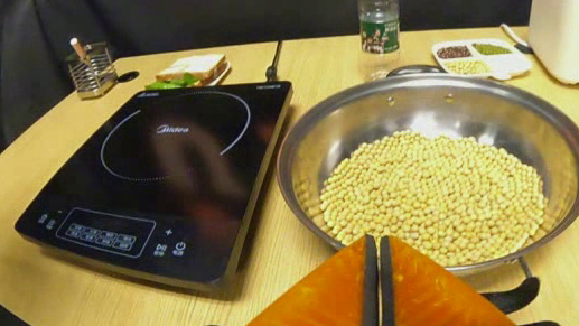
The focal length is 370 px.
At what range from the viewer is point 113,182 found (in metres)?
0.32

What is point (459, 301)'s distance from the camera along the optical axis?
3.71 inches

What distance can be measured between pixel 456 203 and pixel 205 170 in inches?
8.47

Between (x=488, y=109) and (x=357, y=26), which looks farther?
(x=357, y=26)

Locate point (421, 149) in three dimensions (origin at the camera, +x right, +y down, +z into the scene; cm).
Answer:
(12.4, -1.2, 32.3)

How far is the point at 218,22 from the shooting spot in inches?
30.69

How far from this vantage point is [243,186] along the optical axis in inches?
11.65

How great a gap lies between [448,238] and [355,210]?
0.254 ft

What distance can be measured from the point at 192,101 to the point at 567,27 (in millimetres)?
513

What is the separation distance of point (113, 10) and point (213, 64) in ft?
1.50

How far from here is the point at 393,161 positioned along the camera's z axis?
31.8 cm

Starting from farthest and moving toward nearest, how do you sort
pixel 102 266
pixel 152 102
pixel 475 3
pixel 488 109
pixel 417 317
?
1. pixel 475 3
2. pixel 152 102
3. pixel 488 109
4. pixel 102 266
5. pixel 417 317

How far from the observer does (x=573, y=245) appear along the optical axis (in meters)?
0.21

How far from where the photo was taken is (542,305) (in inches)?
7.37

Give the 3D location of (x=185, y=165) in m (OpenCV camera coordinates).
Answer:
(-0.098, 0.006, 0.330)

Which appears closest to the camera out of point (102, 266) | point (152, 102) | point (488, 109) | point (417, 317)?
point (417, 317)

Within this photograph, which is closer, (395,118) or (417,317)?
(417,317)

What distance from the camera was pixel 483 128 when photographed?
0.31m

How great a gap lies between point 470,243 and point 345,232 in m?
0.09

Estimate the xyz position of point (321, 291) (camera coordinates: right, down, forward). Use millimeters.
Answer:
(8, 49, 113)

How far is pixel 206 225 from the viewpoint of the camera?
0.868 feet

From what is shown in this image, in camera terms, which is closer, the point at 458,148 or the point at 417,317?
the point at 417,317

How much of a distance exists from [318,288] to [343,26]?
2.450ft
